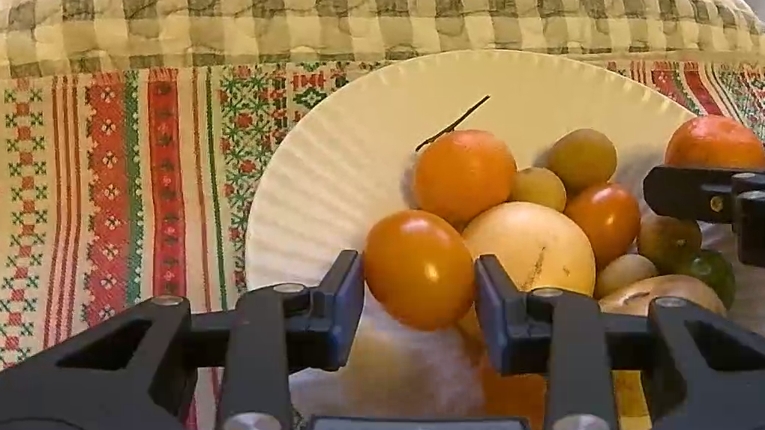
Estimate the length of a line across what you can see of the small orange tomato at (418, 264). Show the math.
Physical span ~ 3.2 cm
Endpoints: (418, 210), (418, 329)
Span in pixels = 329 - 210 = 119 px
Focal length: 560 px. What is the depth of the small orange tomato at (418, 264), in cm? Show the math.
Depth = focal length * physical span / span in pixels = 560 * 3.2 / 119 = 15.1 cm
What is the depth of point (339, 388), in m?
0.143
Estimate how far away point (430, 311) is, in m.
0.140
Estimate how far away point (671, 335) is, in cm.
8.0
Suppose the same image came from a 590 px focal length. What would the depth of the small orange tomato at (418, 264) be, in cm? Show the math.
Depth = focal length * physical span / span in pixels = 590 * 3.2 / 119 = 15.9 cm
